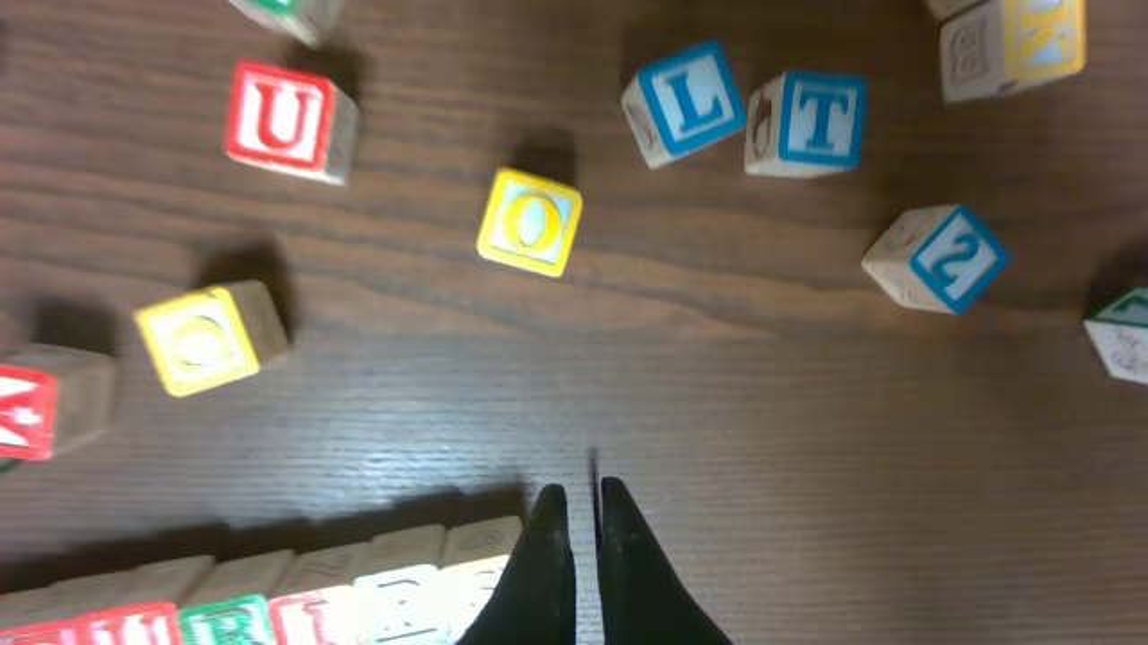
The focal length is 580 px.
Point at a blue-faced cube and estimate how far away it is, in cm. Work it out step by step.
Location: (684, 108)
Edges: (664, 59), (702, 148)
Span in pixels = √((702 - 664)² + (148 - 59)²) = 97 px
Physical span ≈ 3.2 cm
Distance = focal length × physical span / span in pixels = 580 × 3.2 / 97 = 19.1 cm
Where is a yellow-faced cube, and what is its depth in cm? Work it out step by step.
Location: (535, 205)
Edges: (487, 210), (575, 236)
Span in pixels = √((575 - 487)² + (236 - 210)²) = 92 px
Physical span ≈ 3.0 cm
Distance = focal length × physical span / span in pixels = 580 × 3.0 / 92 = 18.9 cm
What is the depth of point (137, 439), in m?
0.218
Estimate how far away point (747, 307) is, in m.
0.235
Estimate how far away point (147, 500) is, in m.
0.222
